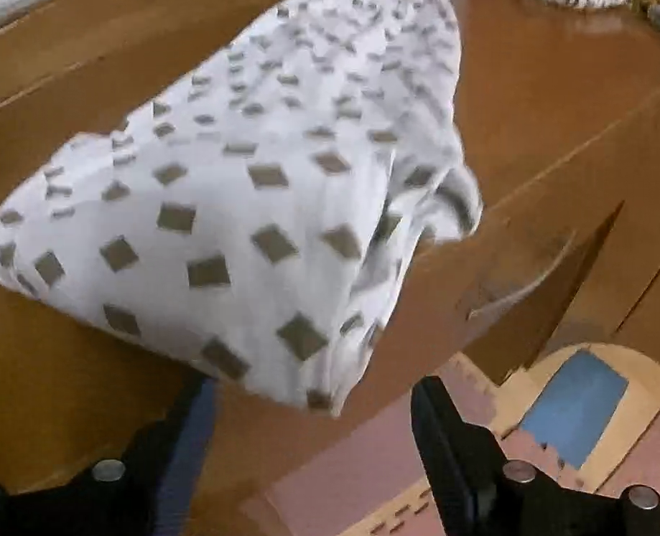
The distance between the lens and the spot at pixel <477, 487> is 8 centimeters.
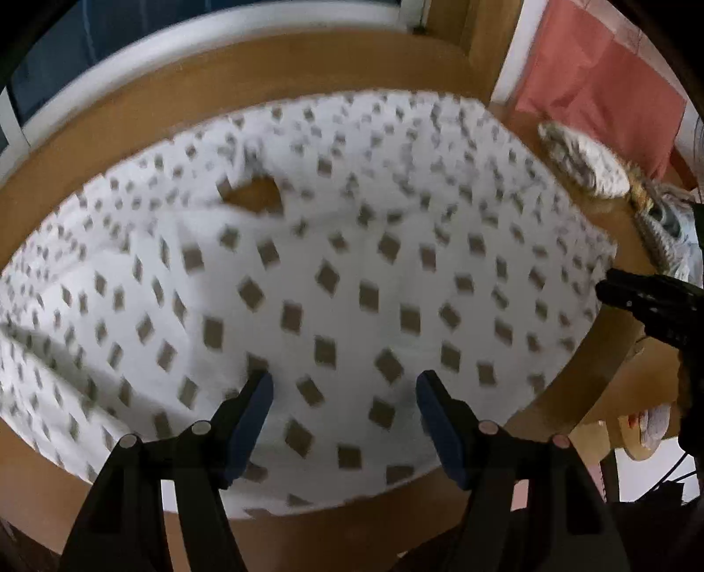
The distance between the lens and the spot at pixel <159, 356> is 12 centimeters.
